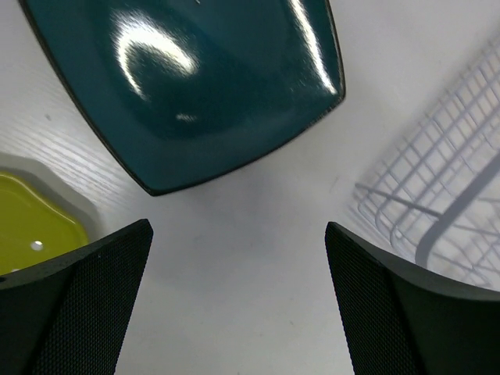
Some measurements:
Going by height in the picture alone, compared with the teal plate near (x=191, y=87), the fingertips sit lower.
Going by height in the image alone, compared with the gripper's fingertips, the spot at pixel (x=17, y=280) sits lower.
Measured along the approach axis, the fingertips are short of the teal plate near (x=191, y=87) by 108 mm.
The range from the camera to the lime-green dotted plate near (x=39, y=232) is 220 mm.
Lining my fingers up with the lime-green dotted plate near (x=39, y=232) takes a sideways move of 147 mm to the left.
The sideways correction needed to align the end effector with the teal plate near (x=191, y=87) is 35 mm to the left.
